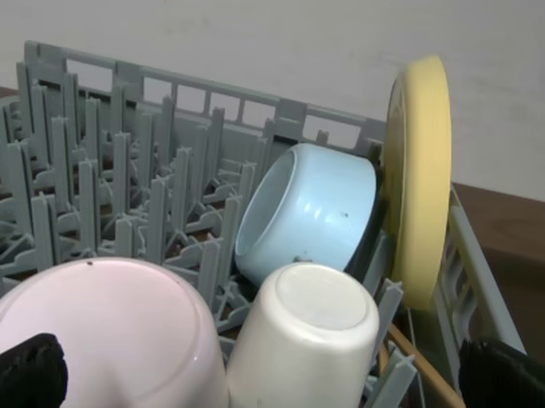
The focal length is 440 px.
### Determine if the end effector, advanced 30 cm along its pointing direction, would still be short of the large yellow plate at (415, 186). Return a boolean.
False

### Do I correct left or right to get aligned with the large yellow plate at (415, 186)?
Right

